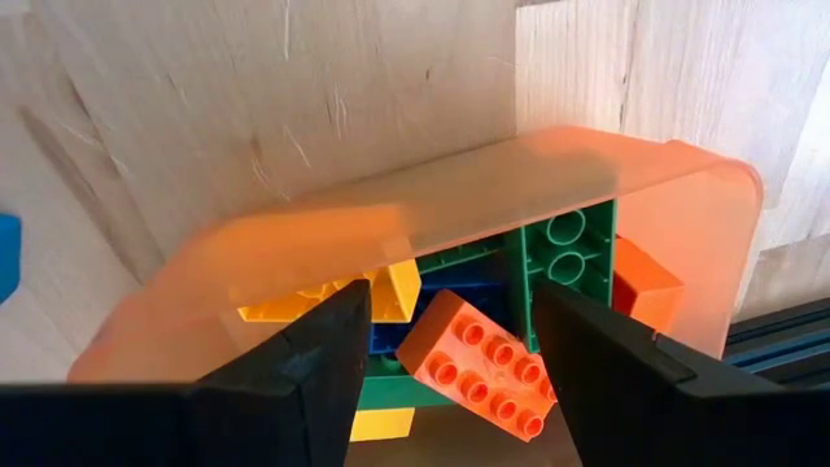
Operator: To put the green brick at x=560, y=266 where the orange bin at x=428, y=214 is, should it go right or left in the photo?
Robot: Left.
Operator: If the orange brick at x=480, y=361 had to go to where the green brick at x=560, y=266 is, what would the move be in the camera's left/right, up/down and forward/back directions?
Robot: 2.6 cm to the right, 3.4 cm up and 0.7 cm back.
Operator: Direction in the image for moving the orange bin at x=428, y=214 to the orange brick at x=480, y=361? Answer up or down.
Robot: Down.
